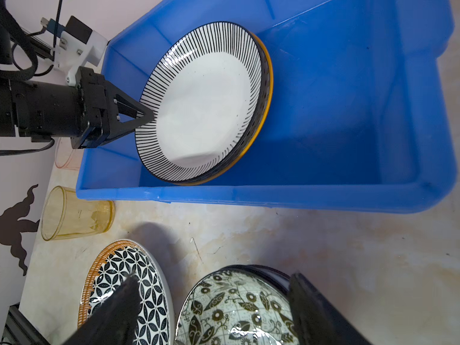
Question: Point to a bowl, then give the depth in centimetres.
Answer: (238, 317), 17.2 cm

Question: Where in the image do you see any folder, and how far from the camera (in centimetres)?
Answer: folder not visible

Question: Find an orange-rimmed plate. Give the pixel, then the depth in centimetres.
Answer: (264, 93), 20.7 cm

